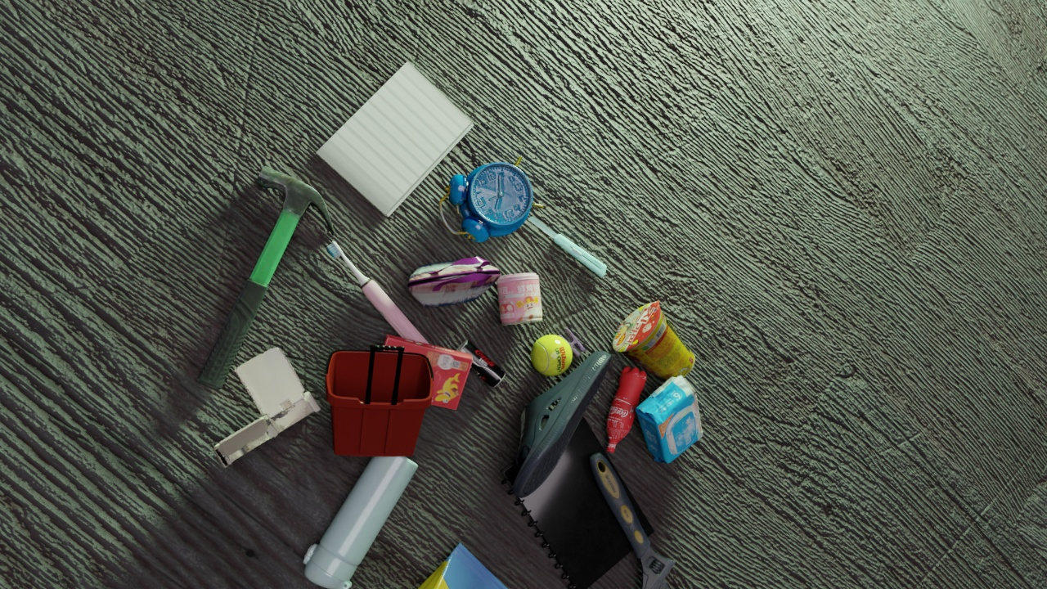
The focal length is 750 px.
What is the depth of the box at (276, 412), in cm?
99.2
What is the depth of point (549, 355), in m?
1.145
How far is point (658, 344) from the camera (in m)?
1.176
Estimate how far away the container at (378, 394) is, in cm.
103.0
